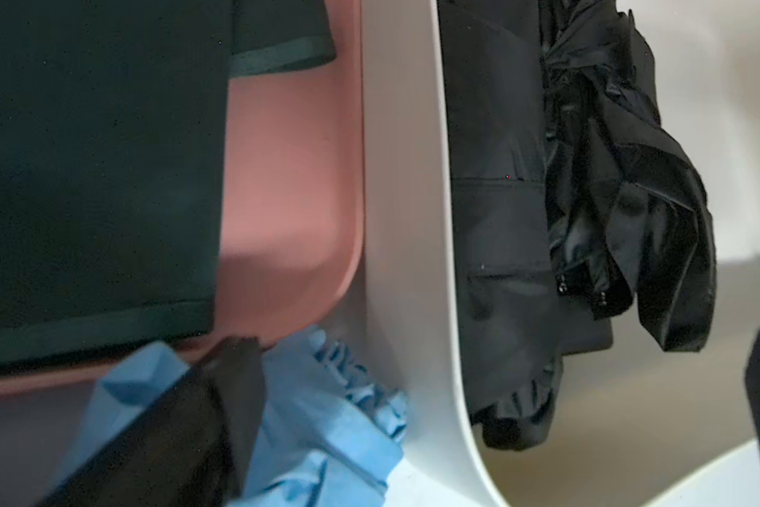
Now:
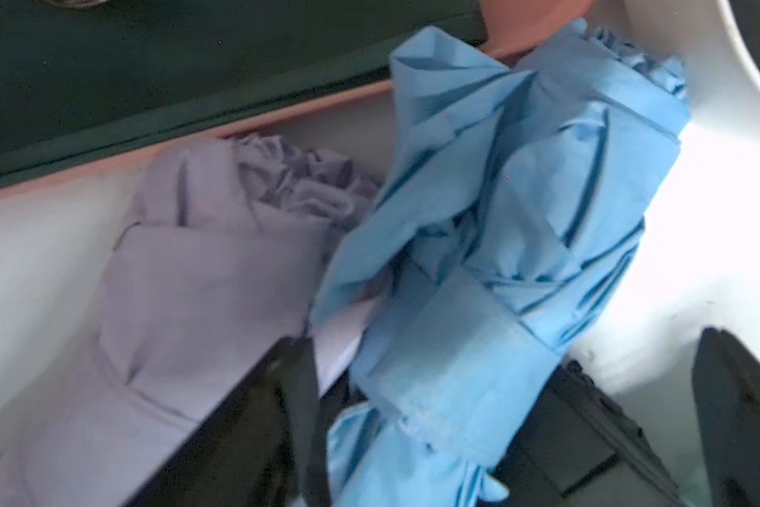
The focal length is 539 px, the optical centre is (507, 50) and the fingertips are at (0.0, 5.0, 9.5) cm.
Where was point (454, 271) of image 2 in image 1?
out of view
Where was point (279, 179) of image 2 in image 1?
out of view
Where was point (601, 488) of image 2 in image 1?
out of view
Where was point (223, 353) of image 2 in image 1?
out of view
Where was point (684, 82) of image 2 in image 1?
[405, 422]
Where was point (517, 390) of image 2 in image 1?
out of view
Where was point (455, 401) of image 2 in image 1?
out of view
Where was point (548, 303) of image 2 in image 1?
out of view
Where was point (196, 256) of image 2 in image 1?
out of view
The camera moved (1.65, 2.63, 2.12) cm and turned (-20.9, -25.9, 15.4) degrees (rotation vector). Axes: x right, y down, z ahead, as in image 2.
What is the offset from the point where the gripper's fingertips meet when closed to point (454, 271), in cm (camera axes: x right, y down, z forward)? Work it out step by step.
Match in image 1: out of view, so can't triangulate
Estimated depth ~ 12.8 cm
Right of the camera ~ -1.3 cm
Down from the camera ~ 4.9 cm
Offset = (right, down, depth) - fingertips = (-1.3, 4.9, 12.8) - (0.0, 5.0, 9.5) = (-1.3, -0.1, 3.3) cm
Between the fingers? no
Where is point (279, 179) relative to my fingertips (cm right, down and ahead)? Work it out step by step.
Match in image 1: out of view, so can't triangulate
Estimated depth ~ 14.7 cm
Right of the camera ~ -6.2 cm
Down from the camera ~ 3.3 cm
Offset = (right, down, depth) - fingertips = (-6.2, 3.3, 14.7) - (0.0, 5.0, 9.5) = (-6.2, -1.7, 5.2) cm
Between the fingers? no
